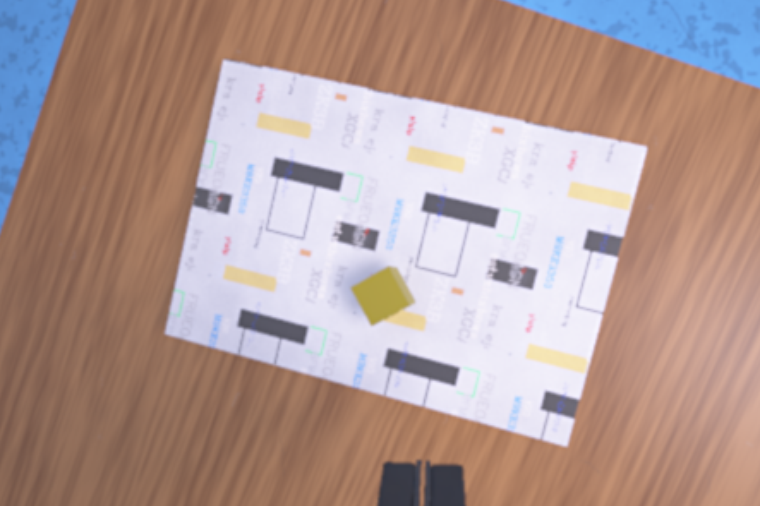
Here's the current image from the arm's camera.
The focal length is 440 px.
From the end effector fingertips to the book it is twelve centimetres.
For the fingers to line up with the block, the hand should shift two centimetres left.
The forward offset of the block from the gripper's fingertips along the gripper's pointing direction is seven centimetres.
From the fingertips, the distance to the spot at x=110, y=388 comes to twenty centimetres.
